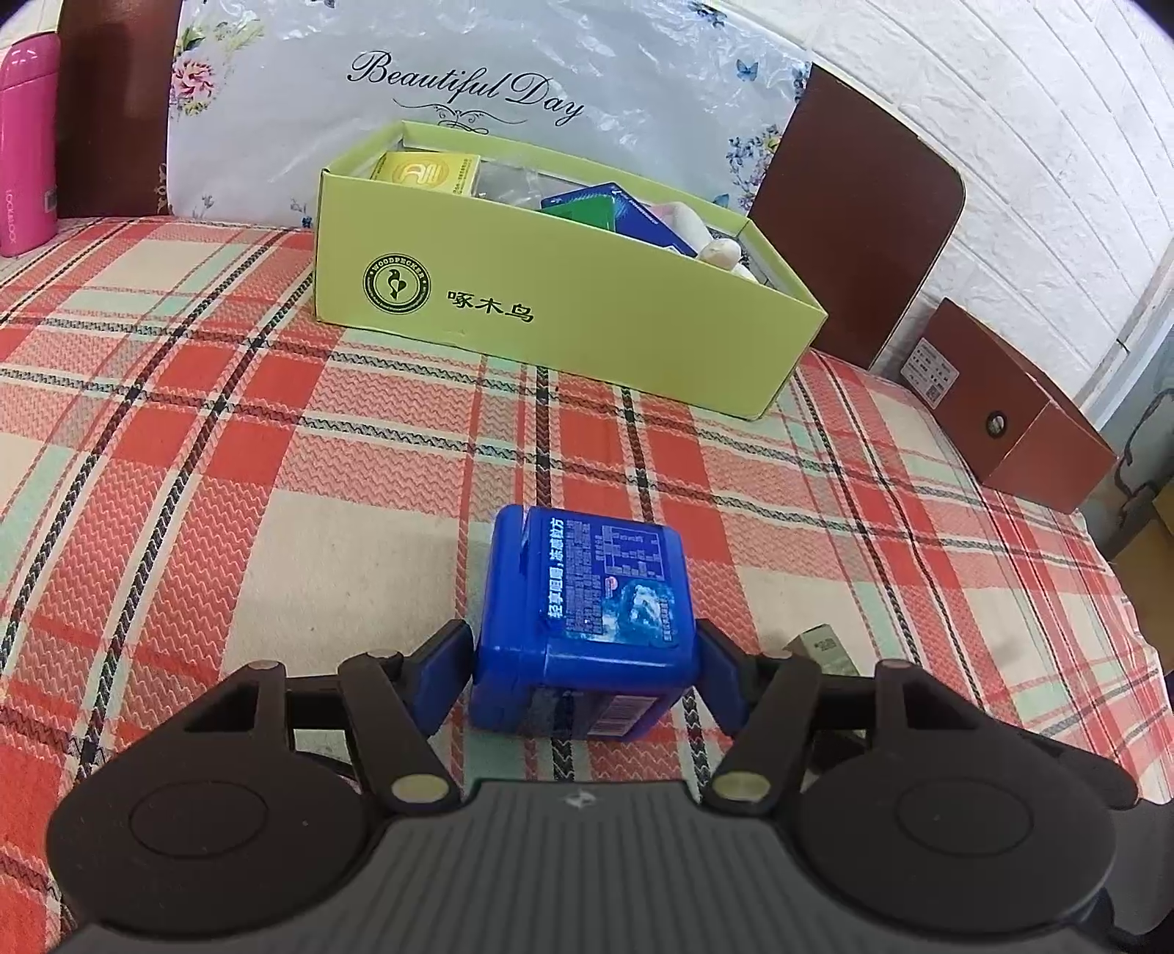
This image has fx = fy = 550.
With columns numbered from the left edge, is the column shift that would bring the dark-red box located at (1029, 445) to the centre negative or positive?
negative
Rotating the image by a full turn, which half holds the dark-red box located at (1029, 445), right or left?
right
